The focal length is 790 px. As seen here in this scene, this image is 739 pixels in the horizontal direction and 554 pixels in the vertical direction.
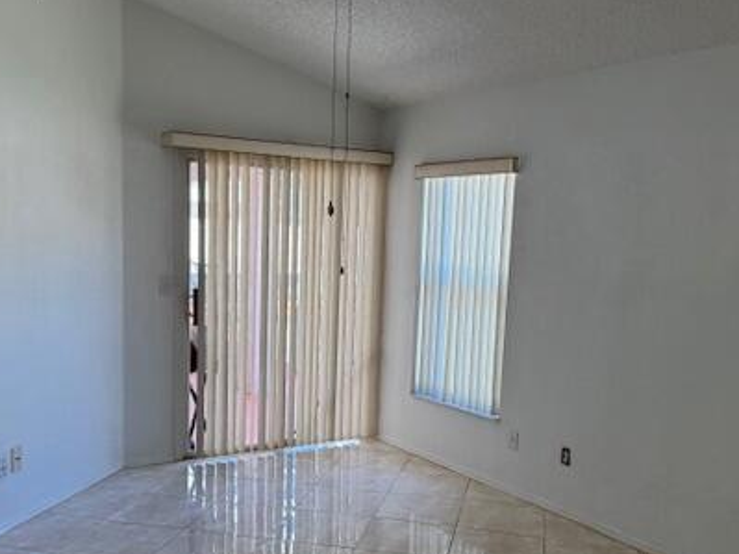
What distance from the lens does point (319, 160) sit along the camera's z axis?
5486mm

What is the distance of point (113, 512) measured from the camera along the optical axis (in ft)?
13.6

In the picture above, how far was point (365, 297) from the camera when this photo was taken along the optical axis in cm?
581

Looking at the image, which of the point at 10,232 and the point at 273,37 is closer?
the point at 10,232

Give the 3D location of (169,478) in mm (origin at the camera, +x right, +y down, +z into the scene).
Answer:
(-1235, 1245, 4760)

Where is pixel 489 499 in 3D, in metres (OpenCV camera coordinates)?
(0.72, 1.32, 4.61)

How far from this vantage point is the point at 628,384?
3.97 m

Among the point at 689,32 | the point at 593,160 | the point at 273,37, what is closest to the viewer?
the point at 689,32

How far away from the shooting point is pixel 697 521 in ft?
11.9

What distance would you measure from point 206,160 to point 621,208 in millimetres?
2544

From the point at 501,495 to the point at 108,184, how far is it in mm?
3010

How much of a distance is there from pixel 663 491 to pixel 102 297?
3.30 metres

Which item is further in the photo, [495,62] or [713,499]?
[495,62]

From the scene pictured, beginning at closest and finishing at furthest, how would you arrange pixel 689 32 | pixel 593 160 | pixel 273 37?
pixel 689 32 → pixel 593 160 → pixel 273 37

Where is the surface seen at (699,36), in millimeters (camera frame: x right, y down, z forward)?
(1429, -1037, 3554)

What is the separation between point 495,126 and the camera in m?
4.84

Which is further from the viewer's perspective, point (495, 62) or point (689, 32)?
point (495, 62)

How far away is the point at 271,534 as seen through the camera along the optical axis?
3.92 m

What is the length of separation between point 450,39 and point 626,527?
2692 millimetres

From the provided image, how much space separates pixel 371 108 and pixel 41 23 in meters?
2.37

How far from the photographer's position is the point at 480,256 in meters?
4.94

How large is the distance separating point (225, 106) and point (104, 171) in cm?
93

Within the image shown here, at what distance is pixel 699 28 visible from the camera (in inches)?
137
